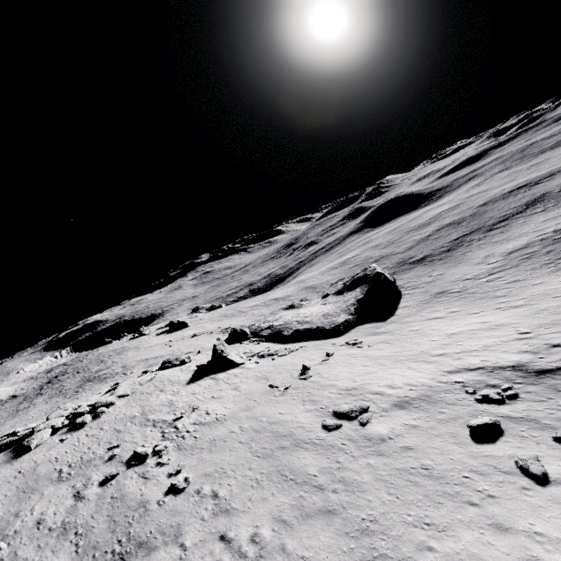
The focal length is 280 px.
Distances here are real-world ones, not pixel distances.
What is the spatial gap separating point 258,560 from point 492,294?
32602mm

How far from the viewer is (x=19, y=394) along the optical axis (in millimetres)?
61425

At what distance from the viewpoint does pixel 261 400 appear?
1970cm

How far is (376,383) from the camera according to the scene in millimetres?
18750

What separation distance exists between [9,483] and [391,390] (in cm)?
2203

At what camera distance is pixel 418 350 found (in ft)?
75.1

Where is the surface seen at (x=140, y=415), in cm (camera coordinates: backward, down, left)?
(-2047, 985, 1013)

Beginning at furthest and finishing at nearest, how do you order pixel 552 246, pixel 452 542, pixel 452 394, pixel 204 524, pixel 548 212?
1. pixel 548 212
2. pixel 552 246
3. pixel 452 394
4. pixel 204 524
5. pixel 452 542

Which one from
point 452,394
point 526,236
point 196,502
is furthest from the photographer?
point 526,236

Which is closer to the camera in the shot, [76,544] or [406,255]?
[76,544]

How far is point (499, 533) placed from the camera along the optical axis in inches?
327

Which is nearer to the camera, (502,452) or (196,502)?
(502,452)

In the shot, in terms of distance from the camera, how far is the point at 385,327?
107 ft

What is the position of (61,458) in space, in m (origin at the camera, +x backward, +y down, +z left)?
(-16.62, 10.56, 12.92)

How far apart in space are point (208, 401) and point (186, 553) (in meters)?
11.3

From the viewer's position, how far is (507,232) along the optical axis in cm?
4780

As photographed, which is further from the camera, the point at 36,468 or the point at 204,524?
the point at 36,468

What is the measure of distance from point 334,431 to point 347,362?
31.4 feet

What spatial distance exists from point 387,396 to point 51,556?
55.6 feet

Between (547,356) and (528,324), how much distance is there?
503cm

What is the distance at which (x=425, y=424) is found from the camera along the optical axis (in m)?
13.8

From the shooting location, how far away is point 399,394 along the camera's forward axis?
1686 centimetres

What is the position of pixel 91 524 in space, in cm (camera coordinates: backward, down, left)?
(-1215, 1055, 816)
